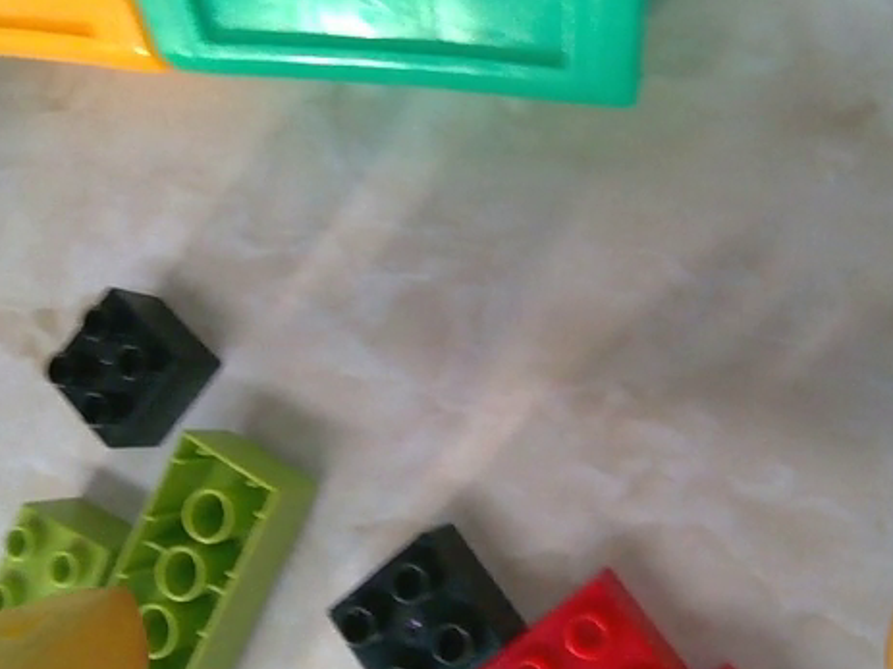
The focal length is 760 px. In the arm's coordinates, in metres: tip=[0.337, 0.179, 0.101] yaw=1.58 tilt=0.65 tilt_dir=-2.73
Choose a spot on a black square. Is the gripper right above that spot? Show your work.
Black square: at (423, 617)
Spot straight below the gripper: (624, 540)
Offset right in the image: about -0.043 m
Offset up in the image: about -0.016 m
Image right, in the arm's axes = (cos(yaw), sin(yaw)) = (cos(1.58), sin(1.58)) = (-0.009, 1.000)
Image up, in the arm's axes = (-sin(yaw), cos(yaw)) = (-1.000, -0.009)
Move = offset right * image right + offset up * image up = -0.043 * (-0.009, 1.000) + (-0.016) * (-1.000, -0.009) = (0.016, -0.043) m
New position = tip + move = (0.337, 0.179) + (0.016, -0.043) = (0.353, 0.136) m
Distance to move = sqrt(0.016^2 + (-0.043)^2) = 0.046 m
Lined up (within 0.02 m)? 0.046 >= 0.02, so no
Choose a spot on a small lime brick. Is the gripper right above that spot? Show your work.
Small lime brick: at (41, 556)
Spot straight below the gripper: (624, 540)
Offset right in the image: about -0.151 m
Offset up in the image: about -0.007 m
Image right, in the arm's axes = (cos(yaw), sin(yaw)) = (cos(1.58), sin(1.58)) = (-0.009, 1.000)
Image up, in the arm's axes = (-sin(yaw), cos(yaw)) = (-1.000, -0.009)
Move = offset right * image right + offset up * image up = -0.151 * (-0.009, 1.000) + (-0.007) * (-1.000, -0.009) = (0.008, -0.151) m
New position = tip + move = (0.337, 0.179) + (0.008, -0.151) = (0.345, 0.028) m
Distance to move = sqrt(0.008^2 + (-0.151)^2) = 0.151 m
Lined up (within 0.02 m)? 0.151 >= 0.02, so no
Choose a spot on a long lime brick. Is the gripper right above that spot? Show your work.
Long lime brick: at (205, 563)
Spot straight below the gripper: (624, 540)
Offset right in the image: about -0.100 m
Offset up in the image: about -0.006 m
Image right, in the arm's axes = (cos(yaw), sin(yaw)) = (cos(1.58), sin(1.58)) = (-0.009, 1.000)
Image up, in the arm's axes = (-sin(yaw), cos(yaw)) = (-1.000, -0.009)
Move = offset right * image right + offset up * image up = -0.100 * (-0.009, 1.000) + (-0.006) * (-1.000, -0.009) = (0.007, -0.100) m
New position = tip + move = (0.337, 0.179) + (0.007, -0.100) = (0.344, 0.079) m
Distance to move = sqrt(0.007^2 + (-0.100)^2) = 0.100 m
Lined up (within 0.02 m)? 0.100 >= 0.02, so no
